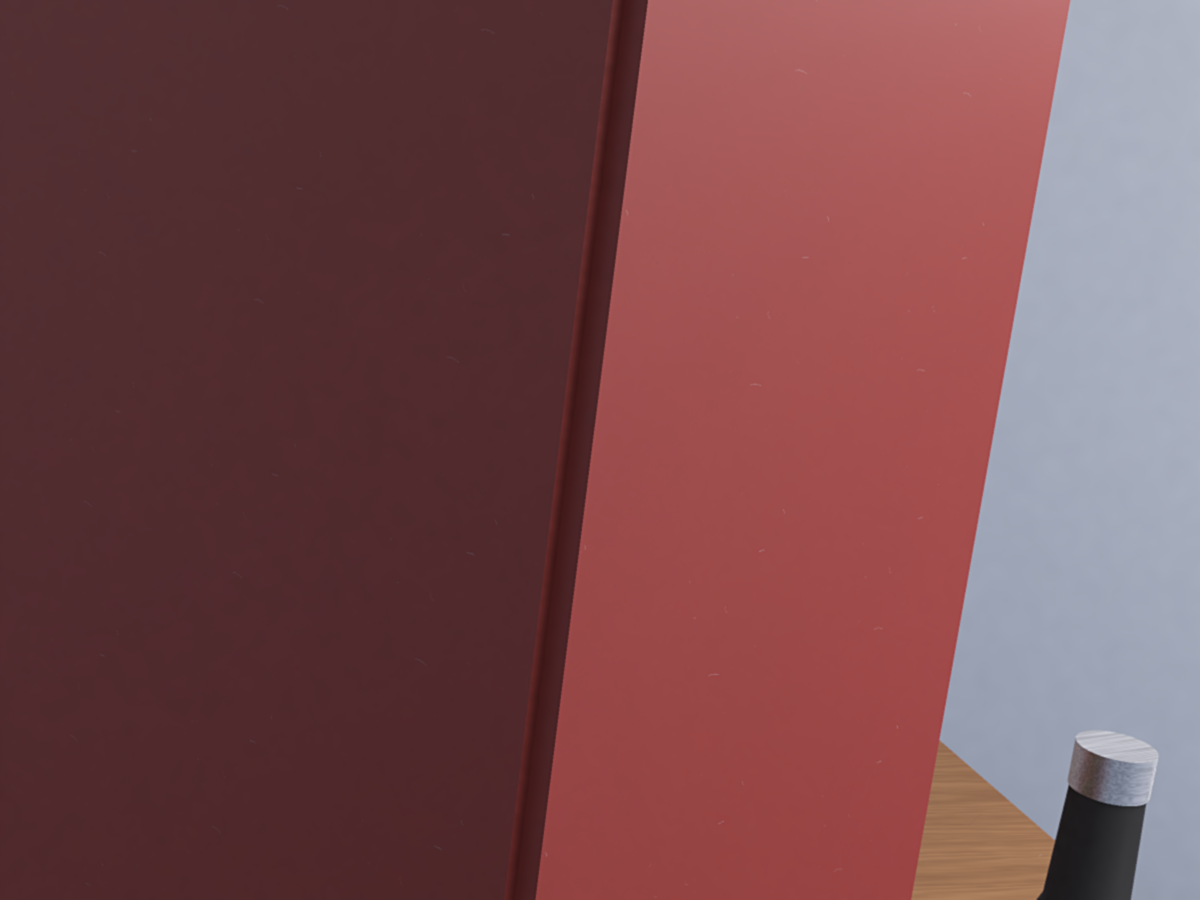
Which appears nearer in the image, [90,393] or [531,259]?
[531,259]

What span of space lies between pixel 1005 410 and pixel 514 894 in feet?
9.686

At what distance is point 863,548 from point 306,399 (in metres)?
0.154

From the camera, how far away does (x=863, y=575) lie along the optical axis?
1.542 feet

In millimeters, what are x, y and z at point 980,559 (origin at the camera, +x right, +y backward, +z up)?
(728, -3305, -209)

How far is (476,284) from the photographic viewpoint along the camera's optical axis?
1.276 feet

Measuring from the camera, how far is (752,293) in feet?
1.322

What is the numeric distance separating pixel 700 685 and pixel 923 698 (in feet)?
0.372

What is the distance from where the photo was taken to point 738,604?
0.429m

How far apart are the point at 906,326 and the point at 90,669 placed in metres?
0.258

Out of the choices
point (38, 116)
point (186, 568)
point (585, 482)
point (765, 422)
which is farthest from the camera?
point (38, 116)

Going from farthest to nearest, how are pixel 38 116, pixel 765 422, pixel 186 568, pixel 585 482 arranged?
1. pixel 38 116
2. pixel 186 568
3. pixel 765 422
4. pixel 585 482

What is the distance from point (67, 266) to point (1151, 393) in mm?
2823

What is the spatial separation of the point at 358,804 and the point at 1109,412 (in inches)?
113.30

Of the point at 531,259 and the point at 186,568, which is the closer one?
the point at 531,259

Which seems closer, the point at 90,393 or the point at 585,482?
the point at 585,482

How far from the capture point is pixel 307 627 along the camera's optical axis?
1.446ft

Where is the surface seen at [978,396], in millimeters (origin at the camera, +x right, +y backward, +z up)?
(108, -493, 15)

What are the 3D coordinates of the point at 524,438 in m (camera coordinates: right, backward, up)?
(-0.017, -0.383, 0.003)

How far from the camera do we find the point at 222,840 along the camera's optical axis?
1.555ft

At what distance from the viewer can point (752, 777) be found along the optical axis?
0.453 meters

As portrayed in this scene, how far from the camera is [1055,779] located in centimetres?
327.0

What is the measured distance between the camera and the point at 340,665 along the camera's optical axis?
0.433 meters
